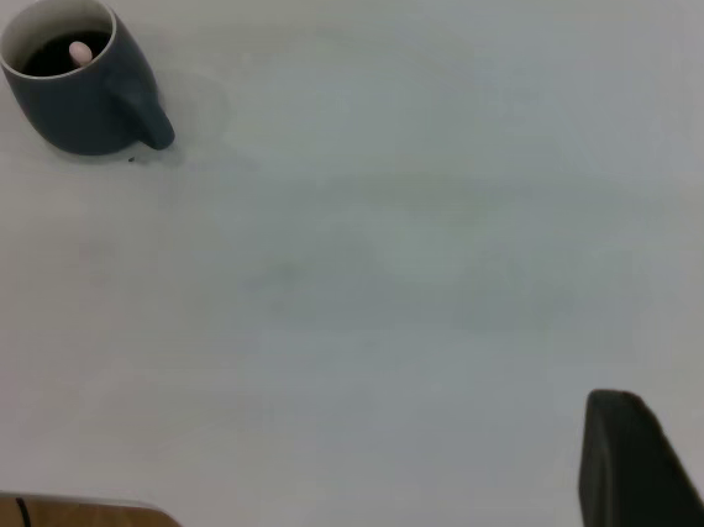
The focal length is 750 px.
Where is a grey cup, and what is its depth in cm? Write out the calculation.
Location: (77, 89)
Opposite edges: (25, 113), (142, 54)
Apparent size = √((142 - 25)² + (113 - 54)²) = 131 px
Actual size ≈ 9.1 cm
Distance = focal length · actual size / apparent size = 750 · 9.1 / 131 = 52.1 cm
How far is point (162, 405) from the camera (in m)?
0.479
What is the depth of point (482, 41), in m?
0.624
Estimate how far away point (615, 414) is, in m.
0.112
